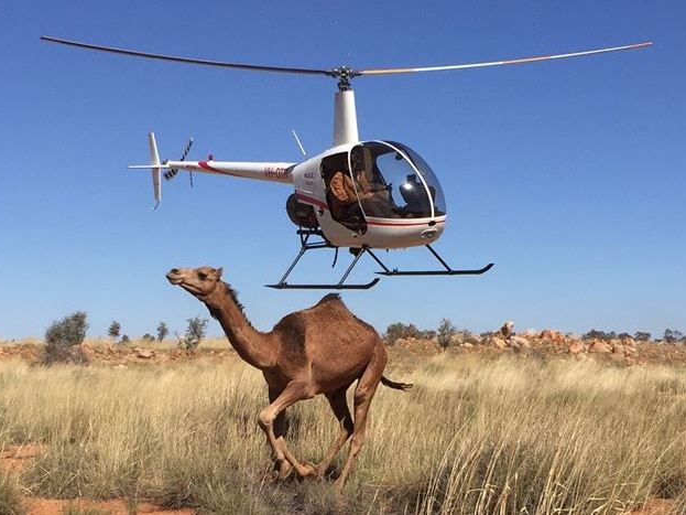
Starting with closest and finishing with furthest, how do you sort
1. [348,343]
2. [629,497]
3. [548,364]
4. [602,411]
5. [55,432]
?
[629,497] → [348,343] → [55,432] → [602,411] → [548,364]

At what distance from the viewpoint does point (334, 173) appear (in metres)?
10.5

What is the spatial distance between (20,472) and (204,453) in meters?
1.99

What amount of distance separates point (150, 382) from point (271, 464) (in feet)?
26.8

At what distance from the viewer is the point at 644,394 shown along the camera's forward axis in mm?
15645

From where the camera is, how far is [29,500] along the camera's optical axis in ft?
24.2

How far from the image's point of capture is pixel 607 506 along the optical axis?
5981mm

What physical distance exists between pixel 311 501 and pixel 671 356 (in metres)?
27.2

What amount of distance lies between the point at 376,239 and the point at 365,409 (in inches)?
114

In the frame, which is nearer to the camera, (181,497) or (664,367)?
(181,497)

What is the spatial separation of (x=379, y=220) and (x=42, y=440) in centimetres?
616

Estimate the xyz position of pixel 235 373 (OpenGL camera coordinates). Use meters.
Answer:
(-2.36, -2.53, -16.00)

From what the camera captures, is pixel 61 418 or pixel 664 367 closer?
pixel 61 418

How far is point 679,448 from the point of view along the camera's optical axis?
887 cm

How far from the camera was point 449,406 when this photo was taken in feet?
43.1

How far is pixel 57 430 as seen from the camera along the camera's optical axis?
11.2 m

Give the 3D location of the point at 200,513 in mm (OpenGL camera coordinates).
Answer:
(-1378, -2478, -7082)

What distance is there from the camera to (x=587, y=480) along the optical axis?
6.40 m

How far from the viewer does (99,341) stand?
38.6 metres

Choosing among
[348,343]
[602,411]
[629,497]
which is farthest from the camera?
[602,411]

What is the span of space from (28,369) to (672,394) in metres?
17.4

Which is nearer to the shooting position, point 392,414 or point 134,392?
point 392,414

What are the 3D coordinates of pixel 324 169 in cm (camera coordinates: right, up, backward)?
(-27, 128, -1064)
